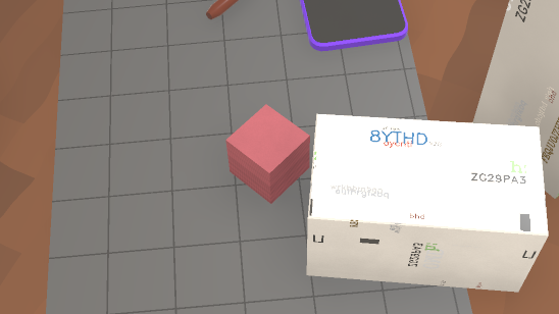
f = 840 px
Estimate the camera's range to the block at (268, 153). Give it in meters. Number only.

0.513

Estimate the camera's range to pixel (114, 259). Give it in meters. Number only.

0.516

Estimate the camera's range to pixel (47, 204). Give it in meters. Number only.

0.540

